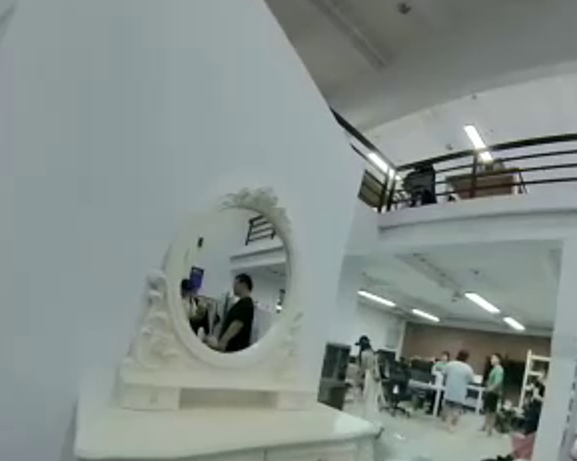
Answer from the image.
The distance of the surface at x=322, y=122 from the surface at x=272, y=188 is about 49 cm.
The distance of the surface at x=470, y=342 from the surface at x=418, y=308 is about 130 cm.
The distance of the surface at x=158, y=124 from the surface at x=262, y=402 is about 108 cm.
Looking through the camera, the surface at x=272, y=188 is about 134 cm away.
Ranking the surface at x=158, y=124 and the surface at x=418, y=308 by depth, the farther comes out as the surface at x=418, y=308.
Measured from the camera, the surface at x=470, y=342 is 480 cm away.
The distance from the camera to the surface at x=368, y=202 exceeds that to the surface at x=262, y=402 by 298 cm.
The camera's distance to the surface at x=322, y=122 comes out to 158 cm.
